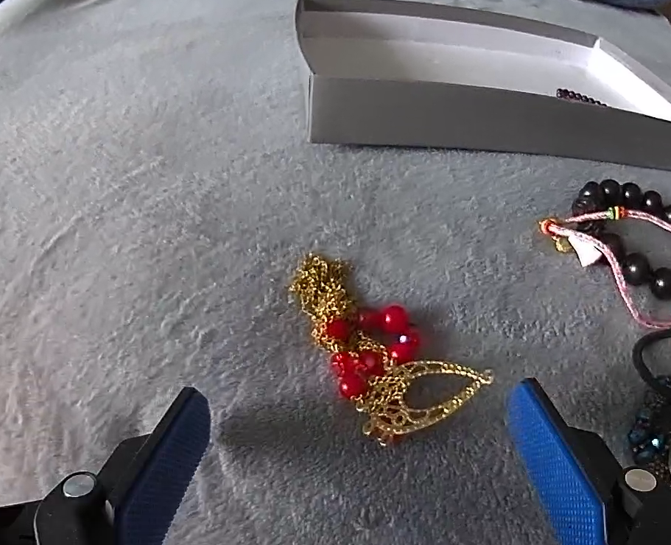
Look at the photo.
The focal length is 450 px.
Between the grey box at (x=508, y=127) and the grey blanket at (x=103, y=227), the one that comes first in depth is the grey blanket.
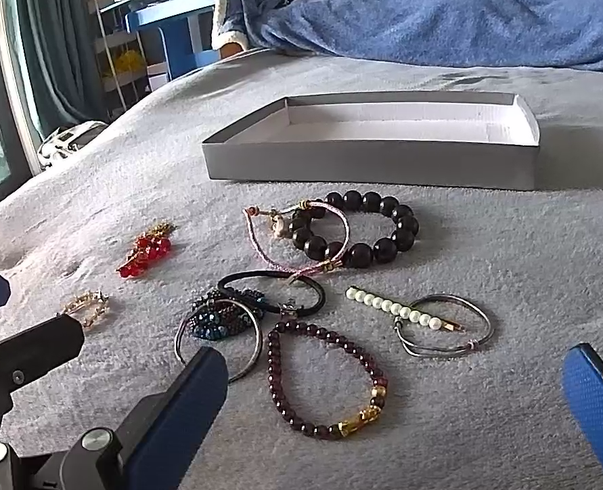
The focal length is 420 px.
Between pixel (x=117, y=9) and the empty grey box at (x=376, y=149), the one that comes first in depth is the empty grey box at (x=376, y=149).
